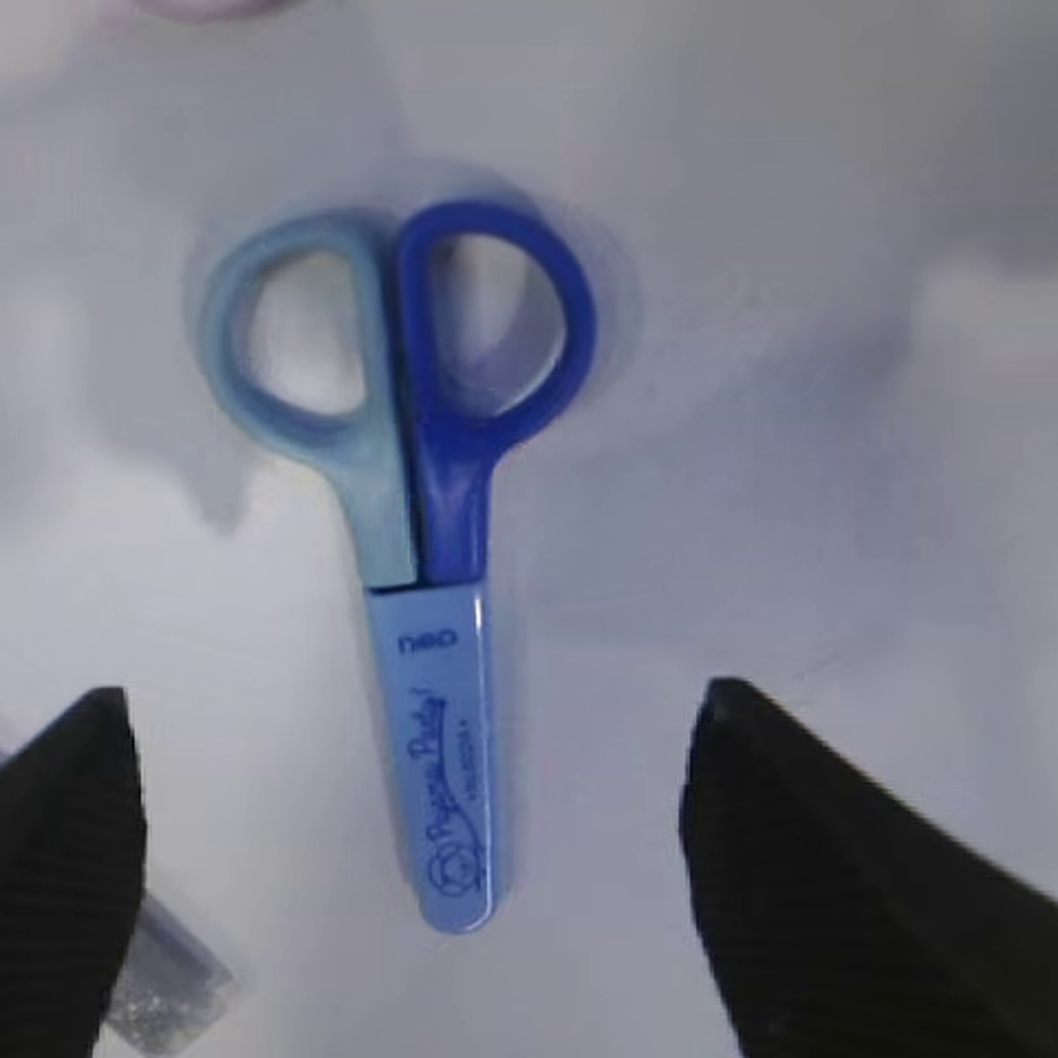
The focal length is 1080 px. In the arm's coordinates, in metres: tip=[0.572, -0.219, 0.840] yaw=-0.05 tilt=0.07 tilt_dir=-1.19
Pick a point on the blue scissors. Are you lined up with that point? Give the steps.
Blue scissors: at (417, 554)
Where the gripper would land: (398, 543)
Offset right in the picture ≈ 0.003 m
Offset up in the picture ≈ -0.003 m
Picture right, in the arm's axes = (cos(yaw), sin(yaw)) = (cos(-0.05), sin(-0.05)) = (0.999, -0.050)
Picture up, in the arm's axes = (-sin(yaw), cos(yaw)) = (0.050, 0.999)
Move = offset right × picture right + offset up × picture up = 0.003 × (0.999, -0.050) + (-0.003) × (0.050, 0.999) = (0.003, -0.003) m
New position = tip + move = (0.572, -0.219) + (0.003, -0.003) = (0.575, -0.222) m
Length of the move = √(0.003² + (-0.003)²) = 0.004 m
Lined up (within 0.02 m)? 0.004 < 0.02, so yes
